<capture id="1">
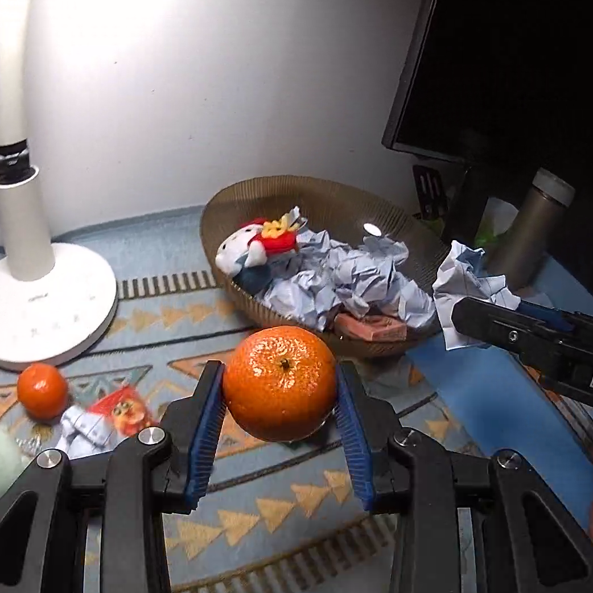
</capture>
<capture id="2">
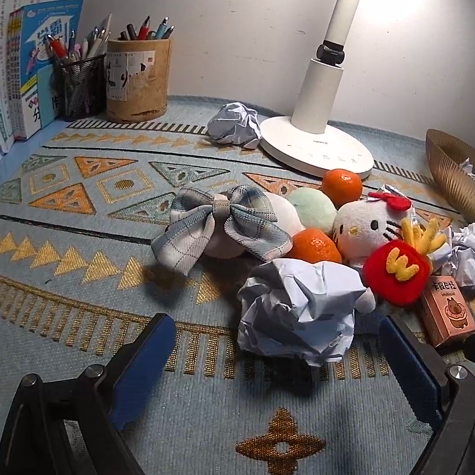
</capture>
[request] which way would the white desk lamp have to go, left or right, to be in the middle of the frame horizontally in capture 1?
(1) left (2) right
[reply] 2
